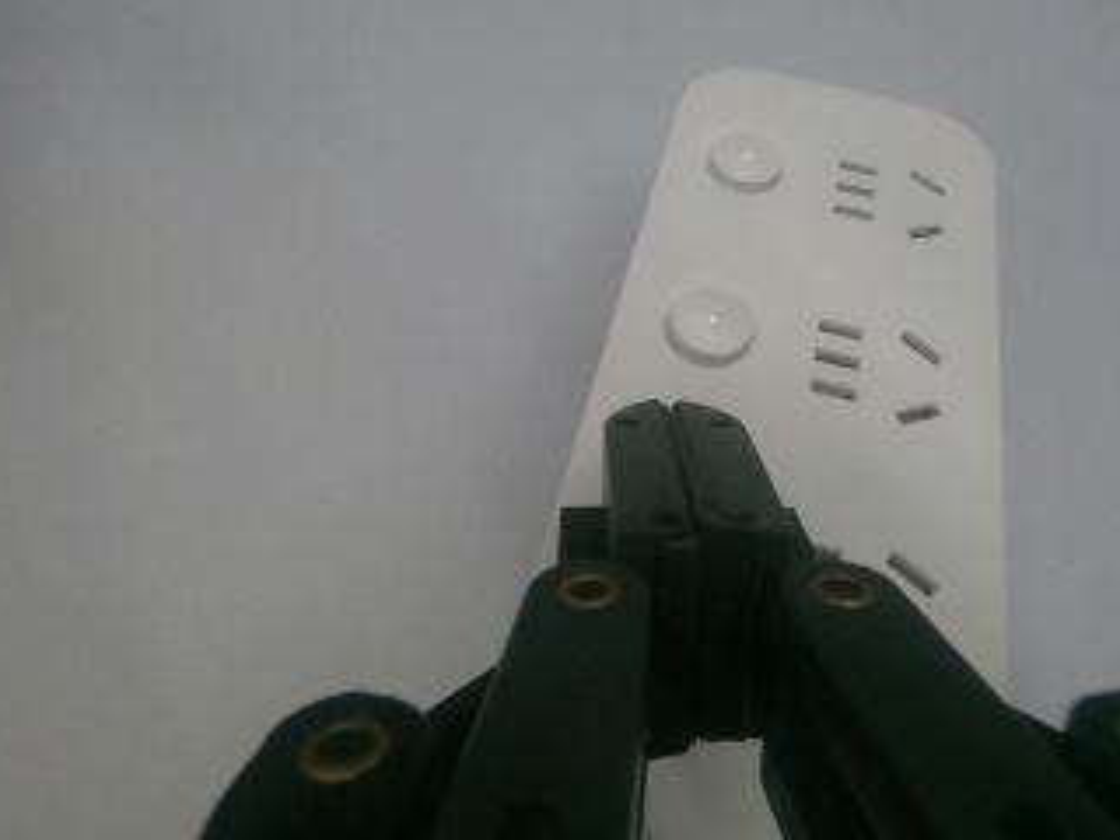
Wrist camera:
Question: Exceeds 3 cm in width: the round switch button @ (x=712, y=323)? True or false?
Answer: false

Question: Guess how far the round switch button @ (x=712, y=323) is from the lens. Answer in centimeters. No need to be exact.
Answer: 13 cm

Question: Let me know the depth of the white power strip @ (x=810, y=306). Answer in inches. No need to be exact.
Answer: 5 in

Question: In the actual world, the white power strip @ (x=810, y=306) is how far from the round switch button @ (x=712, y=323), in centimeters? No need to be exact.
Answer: 2 cm

